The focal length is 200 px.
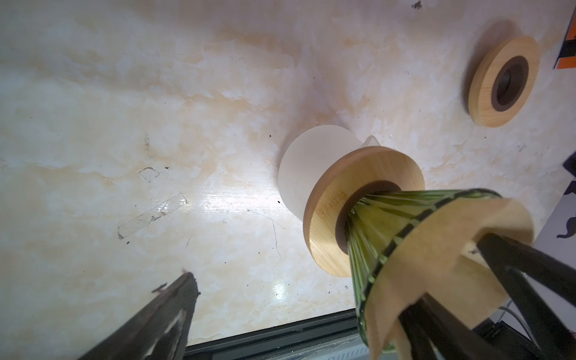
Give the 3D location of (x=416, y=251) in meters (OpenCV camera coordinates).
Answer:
(0.048, 0.029, 0.077)

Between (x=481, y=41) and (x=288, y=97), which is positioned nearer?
(x=288, y=97)

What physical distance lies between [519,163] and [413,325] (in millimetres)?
471

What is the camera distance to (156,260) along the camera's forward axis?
21.1 centimetres

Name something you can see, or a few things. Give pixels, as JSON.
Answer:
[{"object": "green ribbed glass dripper", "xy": [367, 249]}]

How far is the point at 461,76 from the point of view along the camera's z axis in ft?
0.841

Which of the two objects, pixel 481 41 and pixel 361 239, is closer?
pixel 361 239

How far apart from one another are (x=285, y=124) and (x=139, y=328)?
175 mm

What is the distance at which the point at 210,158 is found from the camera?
0.194m

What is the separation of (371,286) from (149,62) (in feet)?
0.665

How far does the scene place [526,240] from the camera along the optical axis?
10.3cm

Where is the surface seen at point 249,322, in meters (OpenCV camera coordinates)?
(-0.059, 0.201, 0.286)

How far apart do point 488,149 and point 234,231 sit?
0.406 m

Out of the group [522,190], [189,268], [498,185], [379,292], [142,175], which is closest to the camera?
[379,292]

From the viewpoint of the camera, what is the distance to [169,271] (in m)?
0.220

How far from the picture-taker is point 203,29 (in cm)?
15.9

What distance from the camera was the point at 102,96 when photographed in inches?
6.04

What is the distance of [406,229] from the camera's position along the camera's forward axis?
0.275 ft
